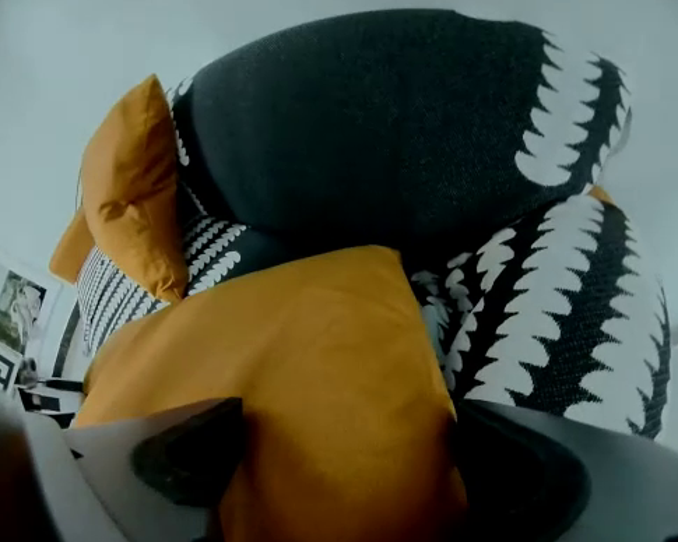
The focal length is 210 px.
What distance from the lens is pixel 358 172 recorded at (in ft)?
0.654

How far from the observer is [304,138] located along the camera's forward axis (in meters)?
0.204

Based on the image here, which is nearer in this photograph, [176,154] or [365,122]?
[365,122]

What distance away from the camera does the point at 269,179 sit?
0.882 feet

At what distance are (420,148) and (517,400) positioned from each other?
0.186m

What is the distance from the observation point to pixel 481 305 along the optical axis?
14.7cm

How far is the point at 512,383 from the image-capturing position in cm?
8.6

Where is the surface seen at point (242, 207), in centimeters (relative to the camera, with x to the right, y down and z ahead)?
(-16.7, -11.3, 34.9)

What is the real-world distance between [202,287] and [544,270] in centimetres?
45.9

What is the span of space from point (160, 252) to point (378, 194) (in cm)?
36.3

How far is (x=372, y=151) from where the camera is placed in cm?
17.8

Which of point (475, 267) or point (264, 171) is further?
point (264, 171)

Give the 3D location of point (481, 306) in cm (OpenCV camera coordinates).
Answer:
(11.3, 2.6, 14.6)

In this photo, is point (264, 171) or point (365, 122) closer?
point (365, 122)

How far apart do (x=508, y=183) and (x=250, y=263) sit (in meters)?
0.376

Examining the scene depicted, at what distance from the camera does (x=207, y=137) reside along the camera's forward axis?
0.270 m

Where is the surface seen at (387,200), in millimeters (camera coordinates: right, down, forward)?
(47, -70, 202)

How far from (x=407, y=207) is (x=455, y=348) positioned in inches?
5.40

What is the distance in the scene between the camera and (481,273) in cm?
17.0

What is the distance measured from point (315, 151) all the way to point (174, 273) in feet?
1.069

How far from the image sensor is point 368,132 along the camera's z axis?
16.9 centimetres

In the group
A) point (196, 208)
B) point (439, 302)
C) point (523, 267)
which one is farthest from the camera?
point (196, 208)

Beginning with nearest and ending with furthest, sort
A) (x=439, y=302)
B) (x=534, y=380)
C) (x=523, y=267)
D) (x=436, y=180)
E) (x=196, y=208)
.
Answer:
1. (x=534, y=380)
2. (x=523, y=267)
3. (x=436, y=180)
4. (x=439, y=302)
5. (x=196, y=208)
